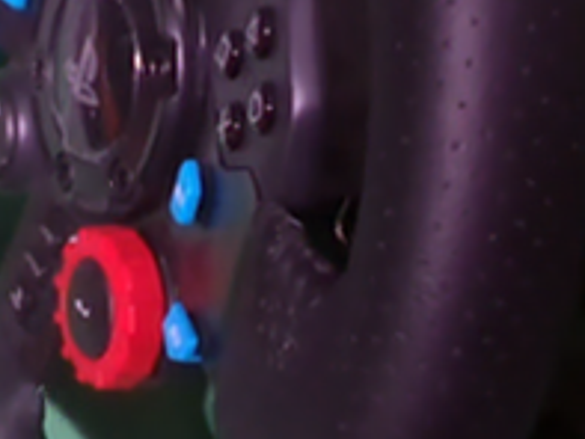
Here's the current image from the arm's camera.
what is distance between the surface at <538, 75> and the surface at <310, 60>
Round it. approx. 0.04m
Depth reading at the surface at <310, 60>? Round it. approx. 0.20m
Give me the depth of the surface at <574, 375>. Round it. approx. 0.27m
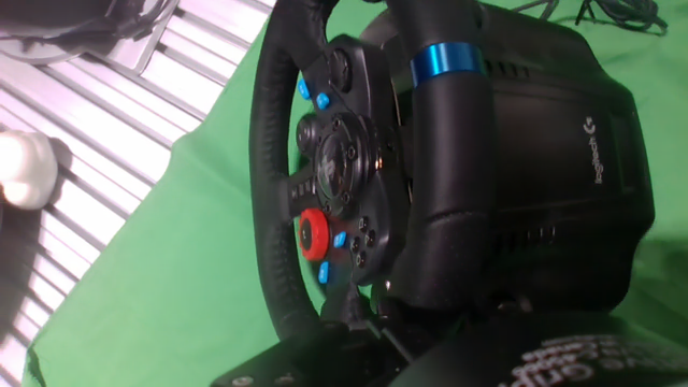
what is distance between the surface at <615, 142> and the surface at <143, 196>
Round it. approx. 0.46m
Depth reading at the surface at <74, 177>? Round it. approx. 0.56m
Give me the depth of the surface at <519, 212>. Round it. approx. 0.25m
